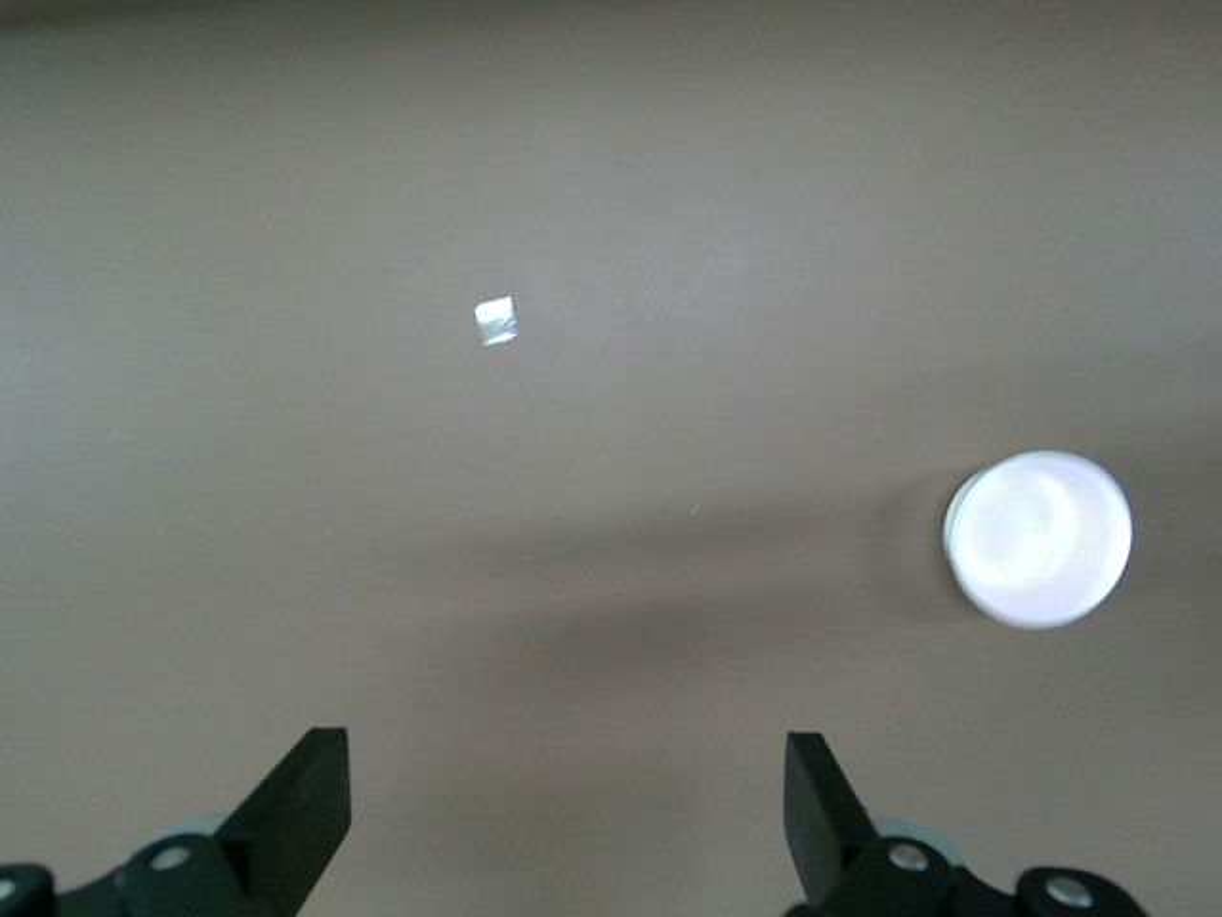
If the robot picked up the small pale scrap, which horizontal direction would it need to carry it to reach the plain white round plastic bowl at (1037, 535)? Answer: Right
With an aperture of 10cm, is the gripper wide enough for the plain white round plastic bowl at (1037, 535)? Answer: No
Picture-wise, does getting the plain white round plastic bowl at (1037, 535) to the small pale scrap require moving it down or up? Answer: Up
